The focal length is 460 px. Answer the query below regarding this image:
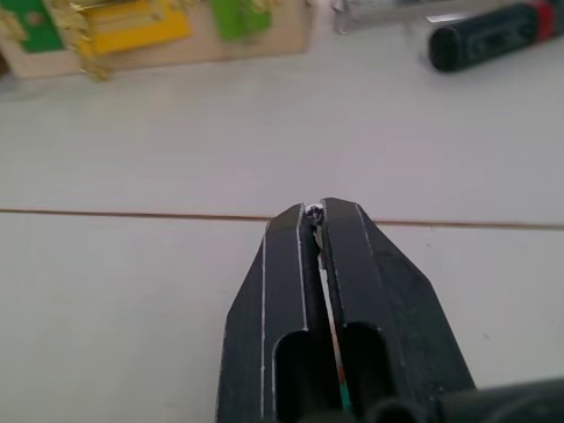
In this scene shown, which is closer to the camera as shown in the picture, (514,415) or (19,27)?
(514,415)

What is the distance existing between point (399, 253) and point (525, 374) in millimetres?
126

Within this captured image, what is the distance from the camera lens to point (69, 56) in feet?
1.35

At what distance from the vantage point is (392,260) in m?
0.07

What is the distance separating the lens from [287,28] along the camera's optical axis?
0.37m

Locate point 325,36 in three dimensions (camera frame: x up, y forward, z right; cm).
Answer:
(15.2, 39.3, 3.8)

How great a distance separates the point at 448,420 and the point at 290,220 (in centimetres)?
4.9

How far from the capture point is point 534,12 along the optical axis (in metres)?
0.31

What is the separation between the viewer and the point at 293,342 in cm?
6.6

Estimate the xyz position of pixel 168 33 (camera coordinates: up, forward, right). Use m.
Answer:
(0.152, 0.382, -0.097)

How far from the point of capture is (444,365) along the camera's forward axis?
0.202ft

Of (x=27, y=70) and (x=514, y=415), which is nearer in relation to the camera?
(x=514, y=415)

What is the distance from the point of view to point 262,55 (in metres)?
0.38

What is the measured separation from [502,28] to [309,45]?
0.486ft

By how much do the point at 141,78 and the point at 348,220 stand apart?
0.32 meters

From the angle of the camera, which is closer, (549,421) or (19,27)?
(549,421)

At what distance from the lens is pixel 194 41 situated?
1.264 feet

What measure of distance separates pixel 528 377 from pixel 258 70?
10.68 inches

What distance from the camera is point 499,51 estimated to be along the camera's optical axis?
311 millimetres

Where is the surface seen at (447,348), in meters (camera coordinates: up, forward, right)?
(-0.019, 0.062, 0.022)
